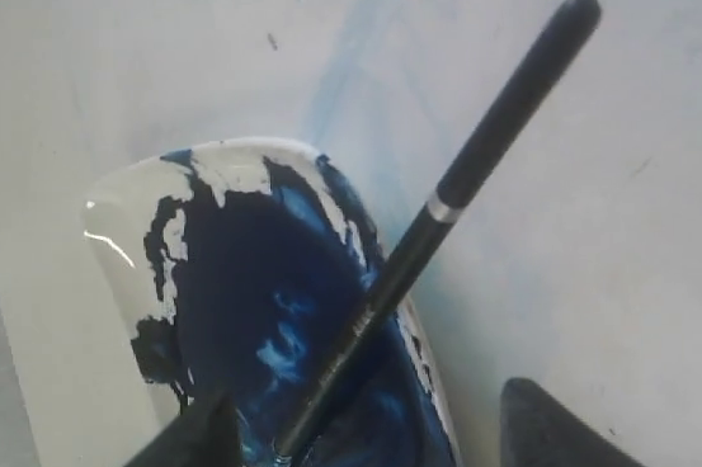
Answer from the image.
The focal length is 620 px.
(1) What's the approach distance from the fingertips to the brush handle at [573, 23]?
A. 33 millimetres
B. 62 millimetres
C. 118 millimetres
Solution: B
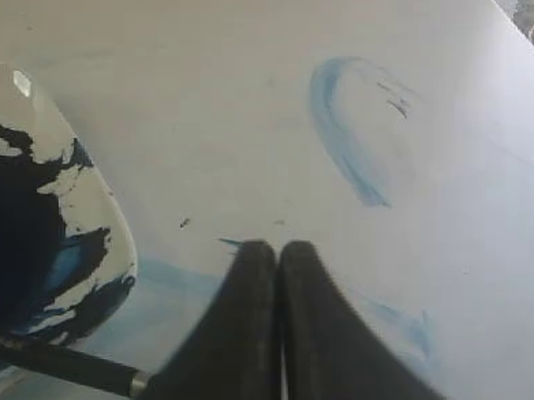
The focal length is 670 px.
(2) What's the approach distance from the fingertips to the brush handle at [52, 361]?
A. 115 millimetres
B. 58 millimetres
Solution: A
